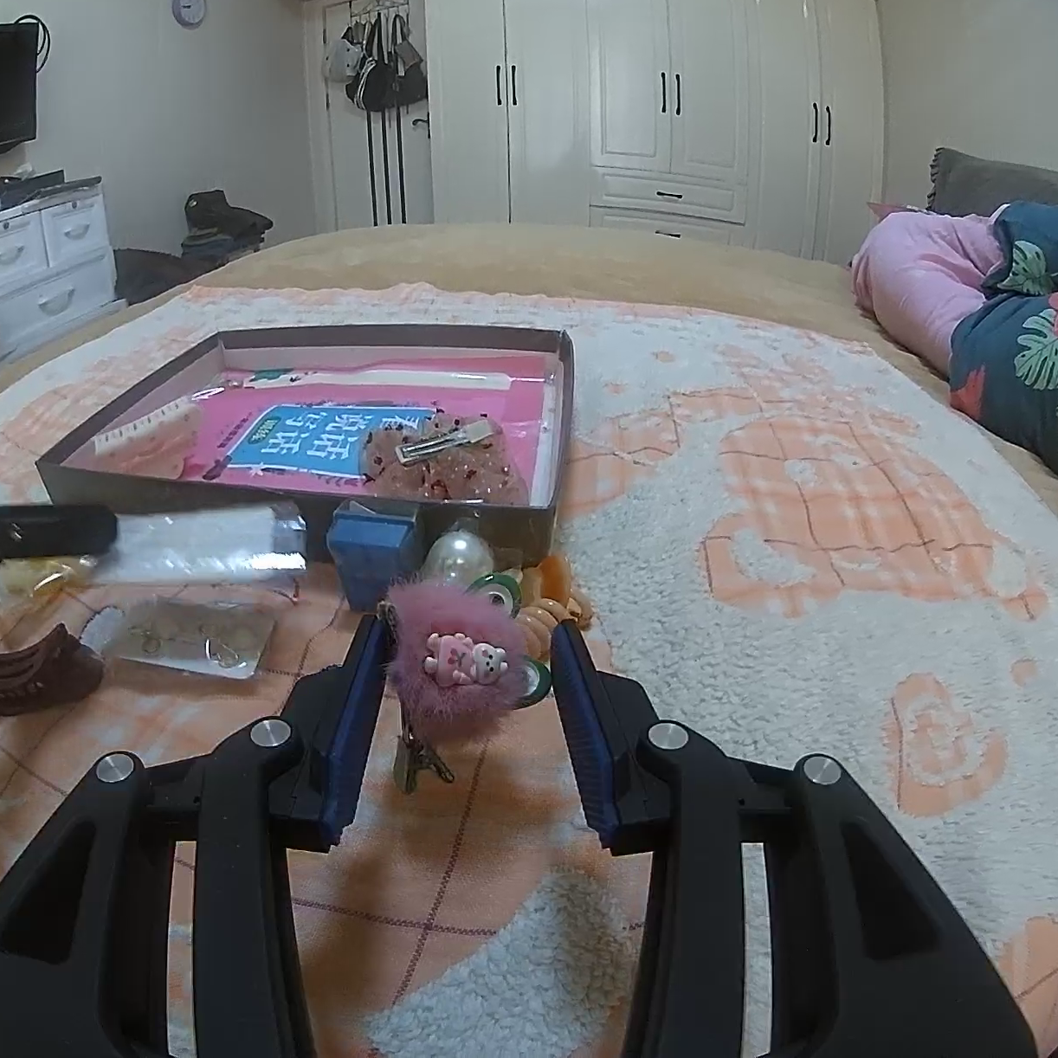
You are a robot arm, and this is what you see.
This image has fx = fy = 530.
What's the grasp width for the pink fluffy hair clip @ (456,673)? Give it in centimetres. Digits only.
2.8
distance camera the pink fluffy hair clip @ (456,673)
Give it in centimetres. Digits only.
10.3
